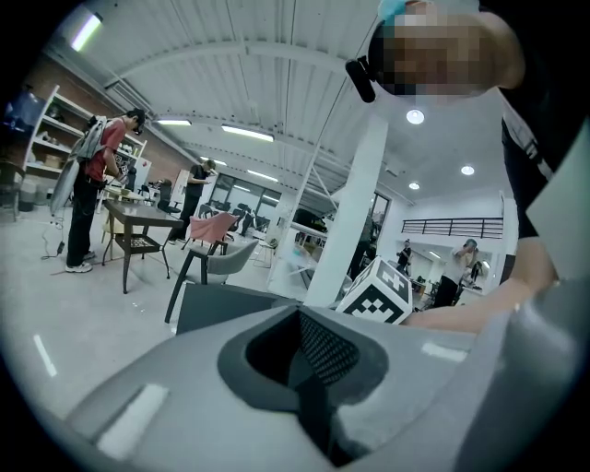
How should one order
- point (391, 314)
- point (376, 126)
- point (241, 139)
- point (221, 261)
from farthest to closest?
point (241, 139) > point (376, 126) > point (221, 261) > point (391, 314)

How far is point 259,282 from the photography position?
6.845ft

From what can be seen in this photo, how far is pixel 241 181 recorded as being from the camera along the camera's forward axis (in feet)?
17.02

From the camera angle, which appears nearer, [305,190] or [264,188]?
[305,190]

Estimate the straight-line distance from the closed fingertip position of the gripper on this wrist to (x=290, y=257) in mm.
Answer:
1634

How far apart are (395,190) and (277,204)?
6.21 meters

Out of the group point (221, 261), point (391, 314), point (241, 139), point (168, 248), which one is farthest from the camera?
point (241, 139)

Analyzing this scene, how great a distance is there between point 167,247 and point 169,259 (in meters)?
0.48

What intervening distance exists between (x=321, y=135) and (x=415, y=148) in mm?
3871

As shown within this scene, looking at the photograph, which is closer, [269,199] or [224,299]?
[224,299]

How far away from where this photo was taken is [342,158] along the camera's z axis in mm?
2786

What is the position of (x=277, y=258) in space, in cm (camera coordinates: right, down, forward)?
(-20.8, 22.6, 149.2)

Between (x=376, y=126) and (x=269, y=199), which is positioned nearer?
(x=376, y=126)

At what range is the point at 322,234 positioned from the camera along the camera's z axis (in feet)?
5.04

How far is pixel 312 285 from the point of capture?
4.733 ft

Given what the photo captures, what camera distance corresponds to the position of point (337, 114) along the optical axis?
1687 mm

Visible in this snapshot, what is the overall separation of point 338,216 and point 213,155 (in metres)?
5.43

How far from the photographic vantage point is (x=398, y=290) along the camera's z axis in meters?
0.13

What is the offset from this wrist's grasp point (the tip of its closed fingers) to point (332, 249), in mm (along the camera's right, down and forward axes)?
(344, 62, 1253)

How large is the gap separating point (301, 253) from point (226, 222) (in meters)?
1.35

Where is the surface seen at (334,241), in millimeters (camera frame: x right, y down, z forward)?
(370, 41, 1360)

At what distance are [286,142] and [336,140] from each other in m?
1.08

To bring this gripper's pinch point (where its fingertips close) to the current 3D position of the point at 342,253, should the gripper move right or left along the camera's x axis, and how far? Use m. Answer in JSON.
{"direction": "right", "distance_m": 0.446}

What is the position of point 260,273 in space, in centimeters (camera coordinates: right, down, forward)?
(-66.7, 64.8, 244.5)

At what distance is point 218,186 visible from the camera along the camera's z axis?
512.8 cm

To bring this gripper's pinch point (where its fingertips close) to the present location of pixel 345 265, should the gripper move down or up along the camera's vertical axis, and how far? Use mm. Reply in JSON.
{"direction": "down", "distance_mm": 230}

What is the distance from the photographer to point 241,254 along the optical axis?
34.82 inches
